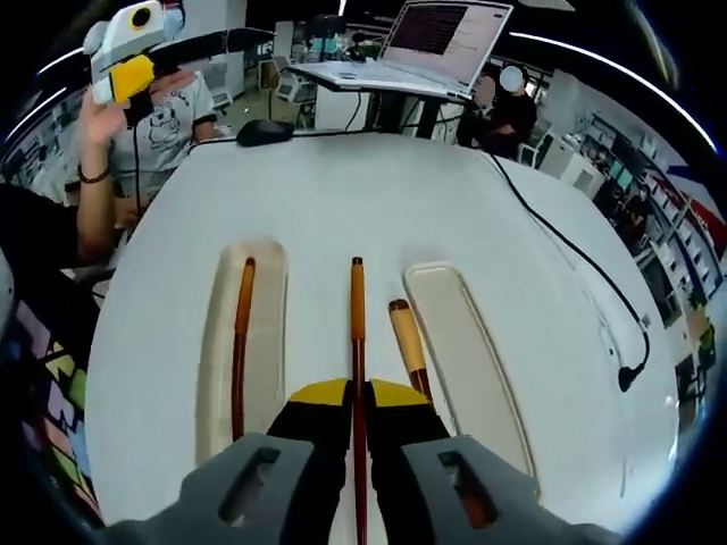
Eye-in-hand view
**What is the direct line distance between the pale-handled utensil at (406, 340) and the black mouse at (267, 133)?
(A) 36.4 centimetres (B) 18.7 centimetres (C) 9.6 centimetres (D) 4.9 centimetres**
(A) 36.4 centimetres

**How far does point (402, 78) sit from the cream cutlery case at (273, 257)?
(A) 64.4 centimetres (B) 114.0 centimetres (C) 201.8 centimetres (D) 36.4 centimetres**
(D) 36.4 centimetres

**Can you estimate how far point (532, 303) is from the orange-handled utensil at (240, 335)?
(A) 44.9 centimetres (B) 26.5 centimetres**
(B) 26.5 centimetres

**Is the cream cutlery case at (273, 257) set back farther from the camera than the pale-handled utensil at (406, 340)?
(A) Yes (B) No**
(A) Yes

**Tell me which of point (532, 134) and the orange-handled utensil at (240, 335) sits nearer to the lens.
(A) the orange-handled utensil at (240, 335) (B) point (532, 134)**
(A) the orange-handled utensil at (240, 335)

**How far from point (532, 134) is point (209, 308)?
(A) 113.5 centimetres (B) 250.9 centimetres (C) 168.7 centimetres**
(B) 250.9 centimetres

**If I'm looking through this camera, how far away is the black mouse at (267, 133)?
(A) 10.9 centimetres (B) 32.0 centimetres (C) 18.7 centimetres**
(B) 32.0 centimetres

